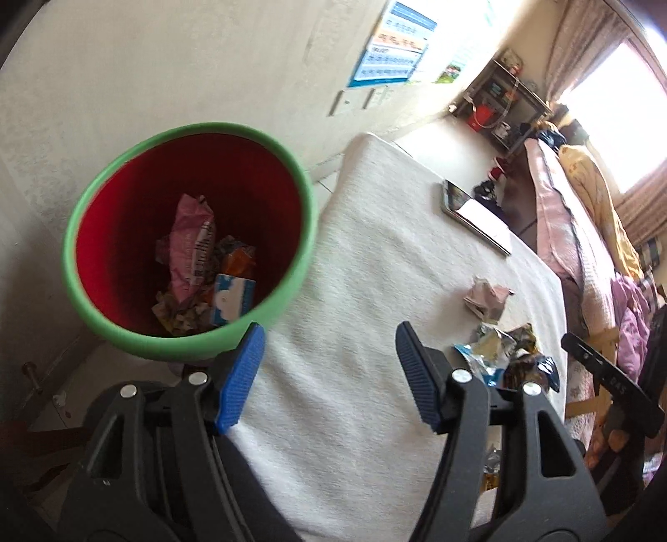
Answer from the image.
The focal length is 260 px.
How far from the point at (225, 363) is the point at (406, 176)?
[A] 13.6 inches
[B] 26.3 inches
A
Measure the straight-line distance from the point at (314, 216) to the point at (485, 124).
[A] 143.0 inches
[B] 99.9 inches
B
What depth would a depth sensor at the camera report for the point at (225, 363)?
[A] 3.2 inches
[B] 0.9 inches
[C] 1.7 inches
A
